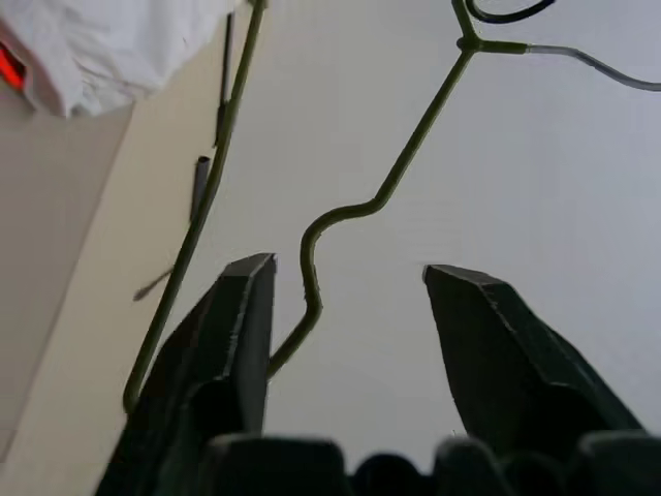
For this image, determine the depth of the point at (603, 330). About 69.2 cm
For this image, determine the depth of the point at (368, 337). About 71.0 cm
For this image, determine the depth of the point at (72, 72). About 23.9 cm
